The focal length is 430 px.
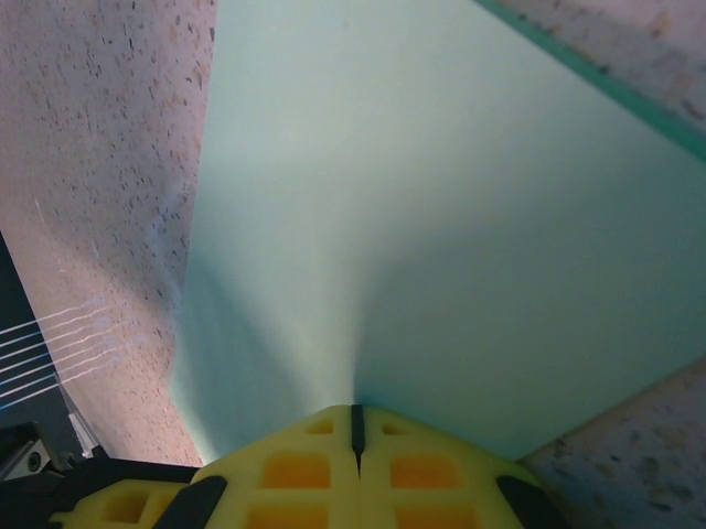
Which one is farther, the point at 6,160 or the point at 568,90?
the point at 6,160

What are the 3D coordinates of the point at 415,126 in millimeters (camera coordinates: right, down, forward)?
(9, -20, 61)

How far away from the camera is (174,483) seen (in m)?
0.120

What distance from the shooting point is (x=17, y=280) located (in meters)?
0.571

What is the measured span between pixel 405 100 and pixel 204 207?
0.073 m

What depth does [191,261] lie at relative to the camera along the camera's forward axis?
0.135 meters

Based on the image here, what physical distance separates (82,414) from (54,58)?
0.538m

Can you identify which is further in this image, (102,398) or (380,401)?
(102,398)

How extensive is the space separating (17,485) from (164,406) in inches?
4.44

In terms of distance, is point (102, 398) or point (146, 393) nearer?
point (146, 393)

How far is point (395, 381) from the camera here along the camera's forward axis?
3.26 inches

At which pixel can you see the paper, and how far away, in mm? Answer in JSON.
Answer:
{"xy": [441, 209], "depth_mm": 63}

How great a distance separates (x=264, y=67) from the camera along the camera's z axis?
81 millimetres

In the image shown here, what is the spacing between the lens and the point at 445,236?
0.064 meters

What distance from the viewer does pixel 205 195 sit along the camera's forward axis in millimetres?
114

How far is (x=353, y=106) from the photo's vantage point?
68mm

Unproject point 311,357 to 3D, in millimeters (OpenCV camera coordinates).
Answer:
(-10, 21, 102)

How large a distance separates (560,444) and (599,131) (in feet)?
0.140
